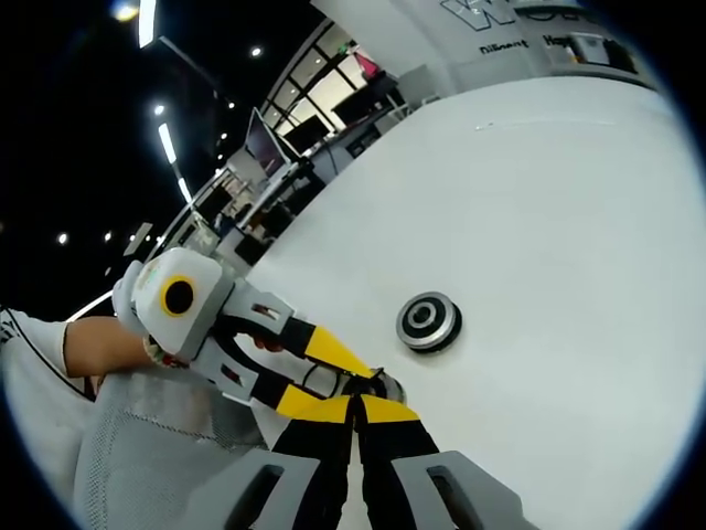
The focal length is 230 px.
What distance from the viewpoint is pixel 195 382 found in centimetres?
24.7

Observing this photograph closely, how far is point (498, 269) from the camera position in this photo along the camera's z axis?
14.9cm

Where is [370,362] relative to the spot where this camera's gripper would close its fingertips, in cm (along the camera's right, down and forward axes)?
(0.7, 0.0, 4.4)

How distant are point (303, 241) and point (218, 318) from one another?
0.313m

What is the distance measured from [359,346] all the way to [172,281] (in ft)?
0.487

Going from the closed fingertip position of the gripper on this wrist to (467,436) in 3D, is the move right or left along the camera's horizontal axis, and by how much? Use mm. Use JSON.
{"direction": "right", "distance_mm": 56}

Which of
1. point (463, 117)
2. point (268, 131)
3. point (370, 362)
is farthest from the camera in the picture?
point (268, 131)

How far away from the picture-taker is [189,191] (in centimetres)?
400.1

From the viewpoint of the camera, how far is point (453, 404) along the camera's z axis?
0.368ft

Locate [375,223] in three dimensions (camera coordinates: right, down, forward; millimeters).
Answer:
(27, -79, 309)

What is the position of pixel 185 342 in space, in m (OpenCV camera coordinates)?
(-0.112, 0.040, 0.120)

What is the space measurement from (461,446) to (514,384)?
0.044 meters

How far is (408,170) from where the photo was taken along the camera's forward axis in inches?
14.47

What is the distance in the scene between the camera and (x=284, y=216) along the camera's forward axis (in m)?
3.335

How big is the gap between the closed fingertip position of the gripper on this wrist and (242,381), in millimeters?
79

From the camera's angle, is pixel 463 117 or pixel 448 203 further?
pixel 463 117

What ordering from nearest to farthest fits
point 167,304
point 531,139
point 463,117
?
1. point 167,304
2. point 531,139
3. point 463,117

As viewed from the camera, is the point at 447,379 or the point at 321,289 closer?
the point at 447,379

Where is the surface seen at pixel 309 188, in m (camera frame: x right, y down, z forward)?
(-0.508, -1.023, 2.379)

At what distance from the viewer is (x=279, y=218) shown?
335.4 centimetres

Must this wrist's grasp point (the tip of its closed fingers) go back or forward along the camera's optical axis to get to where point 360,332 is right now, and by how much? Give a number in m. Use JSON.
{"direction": "forward", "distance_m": 0.071}

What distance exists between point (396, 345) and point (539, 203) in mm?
180

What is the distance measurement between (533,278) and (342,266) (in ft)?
0.702

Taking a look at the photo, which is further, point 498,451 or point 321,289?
point 321,289

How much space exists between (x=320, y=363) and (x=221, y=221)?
4.067m

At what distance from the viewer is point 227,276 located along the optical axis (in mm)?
153

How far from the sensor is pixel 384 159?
0.504 meters
